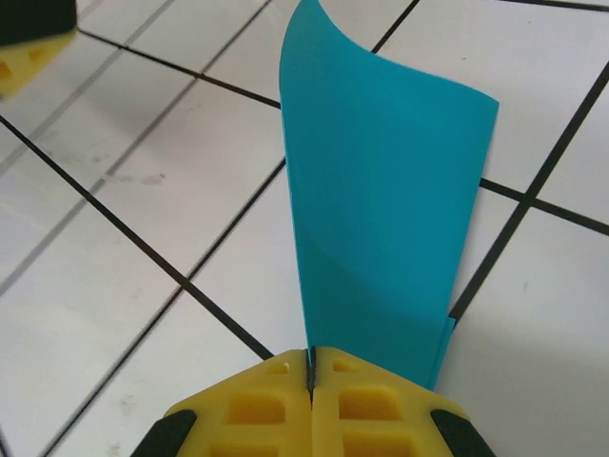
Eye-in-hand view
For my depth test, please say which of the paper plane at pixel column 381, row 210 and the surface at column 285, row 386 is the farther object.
The paper plane at pixel column 381, row 210, I'd say.
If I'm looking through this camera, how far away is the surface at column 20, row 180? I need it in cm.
Somewhere near 25.1 centimeters.
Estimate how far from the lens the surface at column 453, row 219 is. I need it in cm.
About 13.9 centimeters from the camera.
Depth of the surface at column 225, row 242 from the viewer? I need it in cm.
Roughly 17.1 centimeters.
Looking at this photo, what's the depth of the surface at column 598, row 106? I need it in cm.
14.2 centimeters, roughly.
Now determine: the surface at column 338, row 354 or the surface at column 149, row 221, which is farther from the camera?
The surface at column 149, row 221 is further.
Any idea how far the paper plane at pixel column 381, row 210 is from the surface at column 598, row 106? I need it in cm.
That's roughly 9.2 centimeters.
